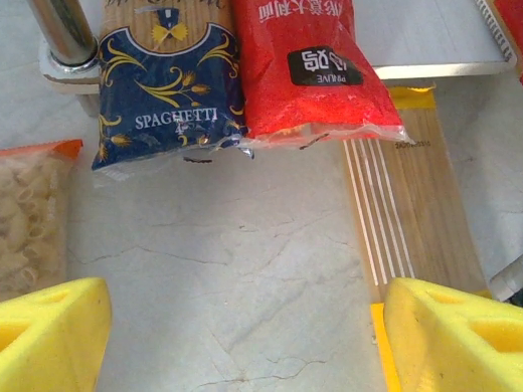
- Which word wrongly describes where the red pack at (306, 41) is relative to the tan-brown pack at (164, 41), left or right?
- left
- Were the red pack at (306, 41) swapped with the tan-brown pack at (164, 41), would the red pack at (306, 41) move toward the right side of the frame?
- no
